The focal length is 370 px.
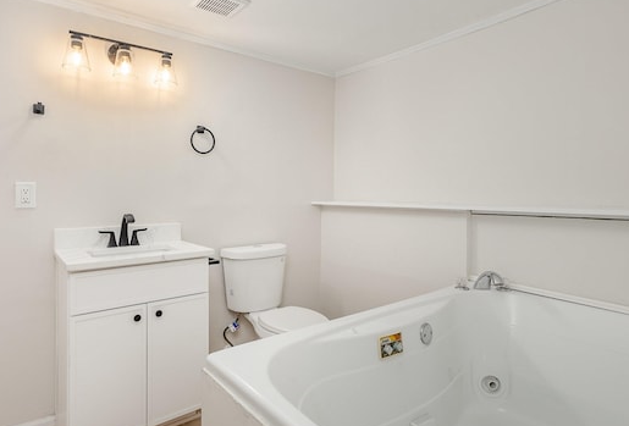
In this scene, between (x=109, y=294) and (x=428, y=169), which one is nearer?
(x=109, y=294)

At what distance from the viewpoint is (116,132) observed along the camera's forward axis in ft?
6.19

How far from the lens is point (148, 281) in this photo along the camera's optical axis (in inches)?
65.3

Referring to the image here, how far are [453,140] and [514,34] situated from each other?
1.94 ft

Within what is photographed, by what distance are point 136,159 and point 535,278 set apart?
2097 millimetres

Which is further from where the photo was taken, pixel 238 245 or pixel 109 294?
pixel 238 245

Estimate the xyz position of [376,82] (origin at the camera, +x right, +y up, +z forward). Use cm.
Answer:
(42, 90, 257)

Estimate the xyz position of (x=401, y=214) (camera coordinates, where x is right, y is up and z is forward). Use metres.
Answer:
(0.53, 0.00, 2.35)

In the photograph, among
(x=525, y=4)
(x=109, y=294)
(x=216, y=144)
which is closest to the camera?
(x=109, y=294)

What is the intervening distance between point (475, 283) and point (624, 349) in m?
0.57

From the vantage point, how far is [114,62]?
1841 millimetres

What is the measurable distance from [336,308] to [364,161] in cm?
109

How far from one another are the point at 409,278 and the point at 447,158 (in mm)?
750

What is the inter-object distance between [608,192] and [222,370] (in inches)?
66.9

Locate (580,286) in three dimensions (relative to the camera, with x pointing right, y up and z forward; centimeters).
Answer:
(116, -32, 171)

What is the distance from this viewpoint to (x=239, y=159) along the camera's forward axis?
2.37 meters

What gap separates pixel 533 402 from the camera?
1.62m

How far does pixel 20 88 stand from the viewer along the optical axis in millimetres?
1617

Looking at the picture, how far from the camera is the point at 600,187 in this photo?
5.48 feet

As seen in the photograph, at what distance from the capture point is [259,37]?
217 centimetres

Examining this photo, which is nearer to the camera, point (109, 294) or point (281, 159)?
point (109, 294)

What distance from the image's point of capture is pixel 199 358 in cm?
183

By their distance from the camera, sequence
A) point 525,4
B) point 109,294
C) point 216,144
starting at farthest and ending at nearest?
point 216,144 → point 525,4 → point 109,294
